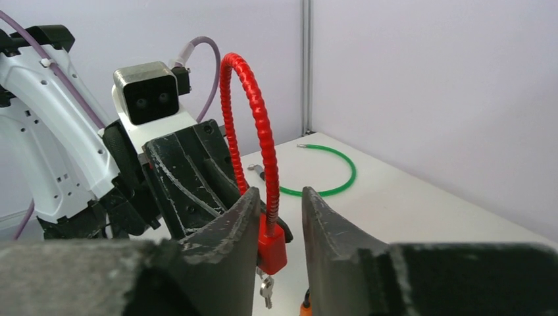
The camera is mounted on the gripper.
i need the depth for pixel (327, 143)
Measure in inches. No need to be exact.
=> Looks like 39in.
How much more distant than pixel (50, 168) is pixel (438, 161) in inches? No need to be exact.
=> The gap is 13in.
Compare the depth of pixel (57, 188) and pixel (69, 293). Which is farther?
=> pixel (57, 188)
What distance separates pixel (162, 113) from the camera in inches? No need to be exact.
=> 9in or so.
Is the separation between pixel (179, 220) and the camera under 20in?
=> Yep.
